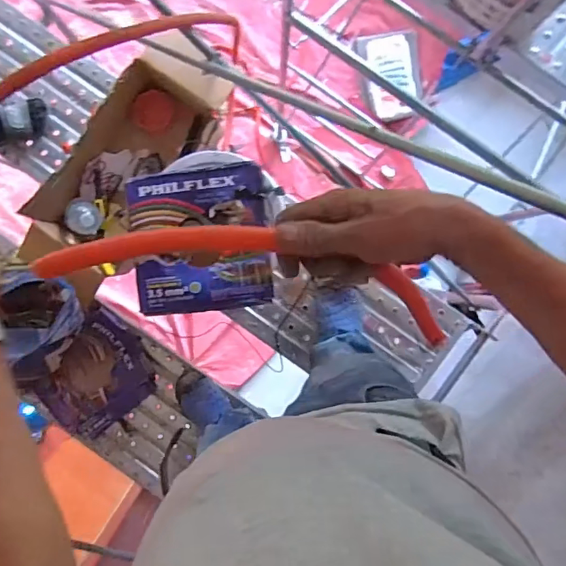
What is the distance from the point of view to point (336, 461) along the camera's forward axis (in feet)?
1.112

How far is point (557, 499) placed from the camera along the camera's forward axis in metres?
1.760

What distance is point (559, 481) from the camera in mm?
1869

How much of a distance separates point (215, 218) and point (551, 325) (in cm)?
71.2

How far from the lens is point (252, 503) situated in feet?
1.065

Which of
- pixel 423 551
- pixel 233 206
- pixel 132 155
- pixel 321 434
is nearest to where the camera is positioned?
pixel 423 551

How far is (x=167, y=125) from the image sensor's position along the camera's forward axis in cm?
142.0

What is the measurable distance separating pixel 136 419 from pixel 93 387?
160 millimetres

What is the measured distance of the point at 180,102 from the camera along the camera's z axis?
4.548 feet

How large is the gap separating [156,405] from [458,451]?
108.6 cm

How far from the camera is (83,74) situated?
153.1cm

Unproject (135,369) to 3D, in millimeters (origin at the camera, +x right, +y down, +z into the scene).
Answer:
(-437, 255, 1437)

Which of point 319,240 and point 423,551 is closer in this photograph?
point 423,551

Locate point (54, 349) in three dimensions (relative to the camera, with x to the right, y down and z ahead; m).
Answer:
(-0.535, 0.155, 1.121)

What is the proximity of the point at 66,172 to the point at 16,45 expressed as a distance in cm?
52.5

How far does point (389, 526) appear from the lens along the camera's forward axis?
278 millimetres

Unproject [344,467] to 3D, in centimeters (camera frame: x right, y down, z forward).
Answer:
(3.9, 12.0, 33.2)

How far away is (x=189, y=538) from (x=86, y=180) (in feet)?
4.082

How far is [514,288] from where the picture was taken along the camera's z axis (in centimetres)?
40.3

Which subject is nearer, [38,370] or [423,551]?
[423,551]

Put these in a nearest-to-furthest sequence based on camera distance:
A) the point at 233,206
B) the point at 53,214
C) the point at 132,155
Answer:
1. the point at 233,206
2. the point at 53,214
3. the point at 132,155

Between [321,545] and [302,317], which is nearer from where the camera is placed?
[321,545]

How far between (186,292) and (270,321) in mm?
530
